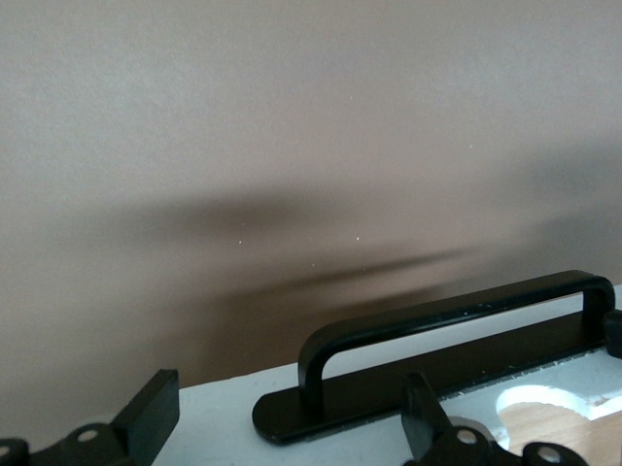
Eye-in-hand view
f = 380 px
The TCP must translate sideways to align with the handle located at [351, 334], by 2.7 centimeters to the right.
